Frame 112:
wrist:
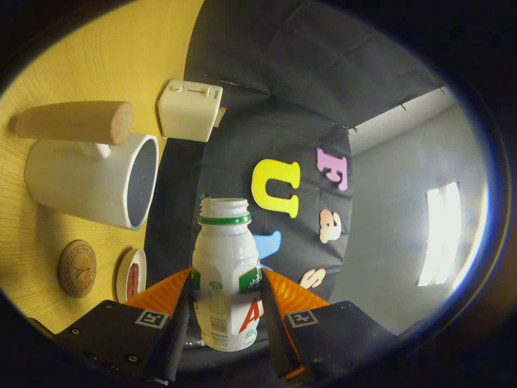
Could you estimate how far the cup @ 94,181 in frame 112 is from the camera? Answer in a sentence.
The cup @ 94,181 in frame 112 is at a depth of 2.2 inches.
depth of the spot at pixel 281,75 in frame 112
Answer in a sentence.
The spot at pixel 281,75 in frame 112 is at a depth of 24.3 inches.
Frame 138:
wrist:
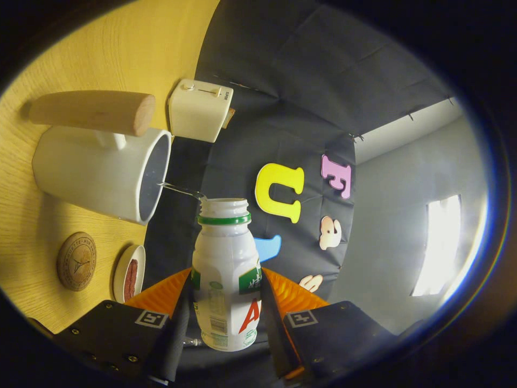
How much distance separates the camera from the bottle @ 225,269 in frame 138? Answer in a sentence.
Looking through the camera, the bottle @ 225,269 in frame 138 is about 3.9 inches away.
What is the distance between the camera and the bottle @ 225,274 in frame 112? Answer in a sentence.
The distance between the lens and the bottle @ 225,274 in frame 112 is 3.9 inches.
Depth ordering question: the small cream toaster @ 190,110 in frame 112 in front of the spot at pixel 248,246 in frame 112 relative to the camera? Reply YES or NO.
NO.
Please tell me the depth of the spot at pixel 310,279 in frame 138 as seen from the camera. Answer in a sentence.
The image puts the spot at pixel 310,279 in frame 138 at a depth of 33.3 inches.
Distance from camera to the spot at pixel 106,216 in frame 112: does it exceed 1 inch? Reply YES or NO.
YES.
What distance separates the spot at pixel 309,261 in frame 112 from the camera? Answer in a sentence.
The spot at pixel 309,261 in frame 112 appears at a camera distance of 34.0 inches.
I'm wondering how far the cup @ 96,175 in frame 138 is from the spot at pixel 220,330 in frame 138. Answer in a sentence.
The spot at pixel 220,330 in frame 138 and the cup @ 96,175 in frame 138 are 6.0 inches apart.
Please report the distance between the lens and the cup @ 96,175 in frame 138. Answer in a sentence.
The z-distance from the camera to the cup @ 96,175 in frame 138 is 2.3 inches.
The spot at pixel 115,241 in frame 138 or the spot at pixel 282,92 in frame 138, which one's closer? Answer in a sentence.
Of the spot at pixel 282,92 in frame 138 and the spot at pixel 115,241 in frame 138, the shallower in depth is the spot at pixel 115,241 in frame 138.
